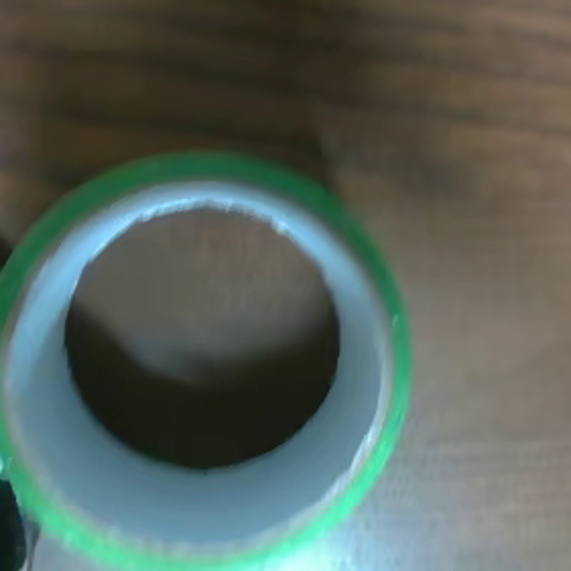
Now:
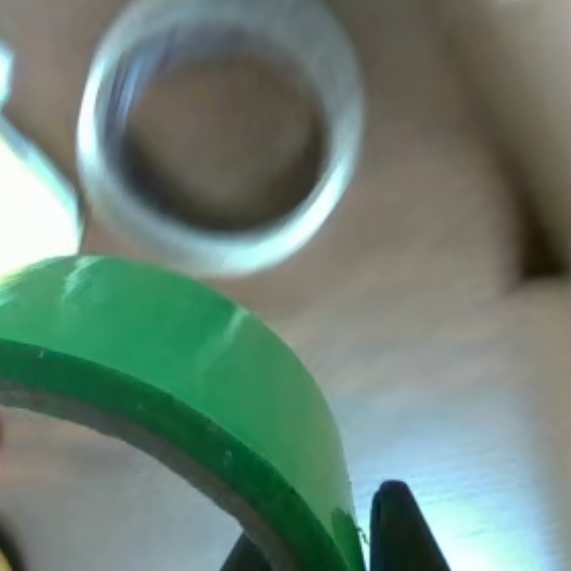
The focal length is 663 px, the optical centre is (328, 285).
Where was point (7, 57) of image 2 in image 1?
out of view
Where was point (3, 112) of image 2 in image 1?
out of view
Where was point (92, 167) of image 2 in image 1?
out of view
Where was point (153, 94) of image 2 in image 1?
out of view
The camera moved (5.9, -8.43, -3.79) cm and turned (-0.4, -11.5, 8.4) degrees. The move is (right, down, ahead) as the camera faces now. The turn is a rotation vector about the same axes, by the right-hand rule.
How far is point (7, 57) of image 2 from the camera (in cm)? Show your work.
In image 1: out of view, so can't triangulate
Depth ≈ 24.4 cm
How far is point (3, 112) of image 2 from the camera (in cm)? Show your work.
In image 1: out of view, so can't triangulate
Depth ≈ 24.3 cm
